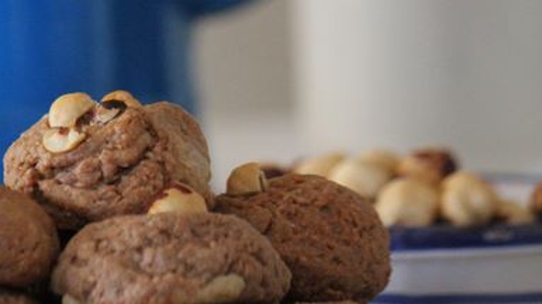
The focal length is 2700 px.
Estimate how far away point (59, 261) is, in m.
0.502
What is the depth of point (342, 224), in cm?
53.3
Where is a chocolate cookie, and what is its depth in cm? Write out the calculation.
Position in the image: (165, 266)
Edge pixels: (52, 275), (280, 261)
Apparent size = √((280 − 52)² + (275 − 261)²) = 228 px
Real size ≈ 4.2 cm
Distance from the camera = focal length × real size ÷ apparent size = 2700 × 4.2 ÷ 228 = 49.7 cm
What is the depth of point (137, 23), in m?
0.788
